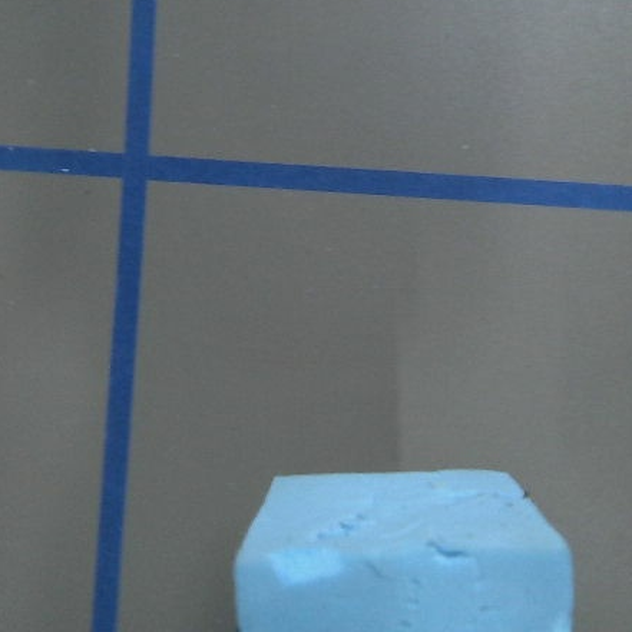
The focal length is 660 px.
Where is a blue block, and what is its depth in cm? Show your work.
Pixel: (406, 552)
Edge pixels: (238, 551), (569, 551)
Span in the image = 569 - 238 = 331 px
Physical span ≈ 7.8 cm
Distance = focal length × physical span / span in the image = 660 × 7.8 / 331 = 15.6 cm
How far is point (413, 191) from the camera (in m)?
0.260
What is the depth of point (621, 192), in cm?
25.8
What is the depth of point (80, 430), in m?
0.261
